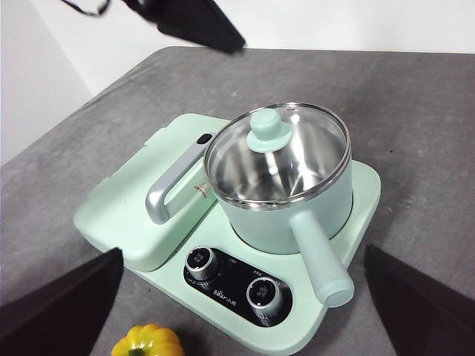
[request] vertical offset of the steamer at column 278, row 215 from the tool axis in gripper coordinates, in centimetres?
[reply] down 7.6
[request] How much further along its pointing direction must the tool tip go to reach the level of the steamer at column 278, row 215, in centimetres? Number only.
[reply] 17.6
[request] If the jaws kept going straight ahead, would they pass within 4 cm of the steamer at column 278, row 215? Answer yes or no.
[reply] no
